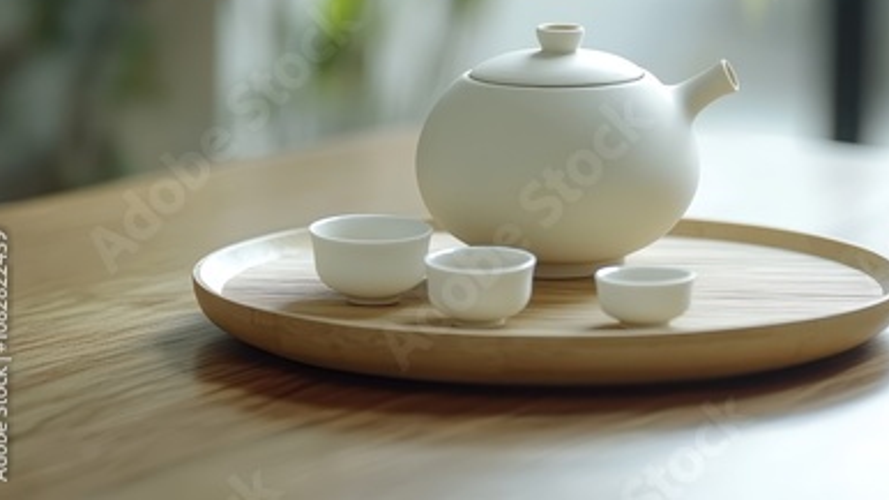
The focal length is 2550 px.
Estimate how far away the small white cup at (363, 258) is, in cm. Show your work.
Edge pixels: (308, 229), (432, 230)
Actual size ≈ 4.8 cm
Size in pixels = sqrt((432 - 308)^2 + (230 - 229)^2) = 124 px
Depth = focal length * actual size / size in pixels = 2550 * 4.8 / 124 = 98.7 cm
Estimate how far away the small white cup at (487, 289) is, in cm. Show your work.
Edge pixels: (427, 284), (532, 284)
Actual size ≈ 3.9 cm
Size in pixels = 532 - 427 = 105 px
Depth = focal length * actual size / size in pixels = 2550 * 3.9 / 105 = 94.7 cm
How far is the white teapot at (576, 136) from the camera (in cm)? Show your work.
Edge pixels: (416, 154), (698, 156)
Actual size ≈ 11.3 cm
Size in pixels = sqrt((698 - 416)^2 + (156 - 154)^2) = 282 px
Depth = focal length * actual size / size in pixels = 2550 * 11.3 / 282 = 102.2 cm
